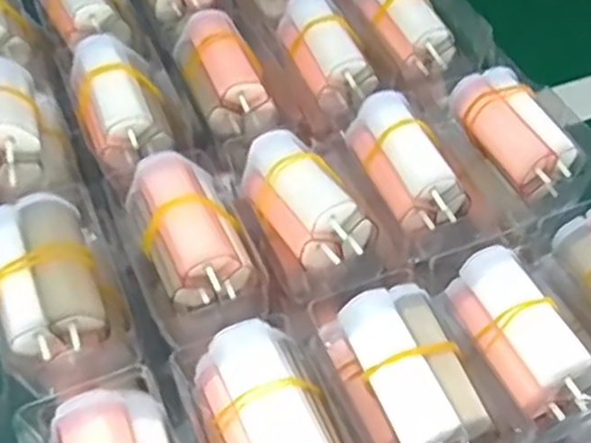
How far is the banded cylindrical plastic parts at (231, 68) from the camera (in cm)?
34.3
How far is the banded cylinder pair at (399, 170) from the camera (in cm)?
31.5
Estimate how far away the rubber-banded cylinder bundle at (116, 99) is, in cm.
32.7
